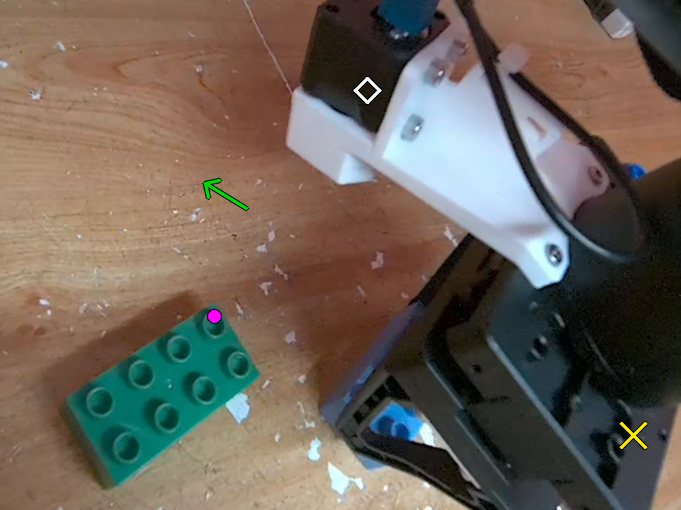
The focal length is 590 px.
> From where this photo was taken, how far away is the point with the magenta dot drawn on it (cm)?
~21.1 centimetres.
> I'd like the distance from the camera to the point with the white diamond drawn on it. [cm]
~17.7 centimetres.
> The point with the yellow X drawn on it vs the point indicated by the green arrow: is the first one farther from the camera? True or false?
False.
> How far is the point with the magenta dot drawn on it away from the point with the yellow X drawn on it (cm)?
~13.0 centimetres.
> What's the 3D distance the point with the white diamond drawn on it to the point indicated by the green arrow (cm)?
~10.5 centimetres.
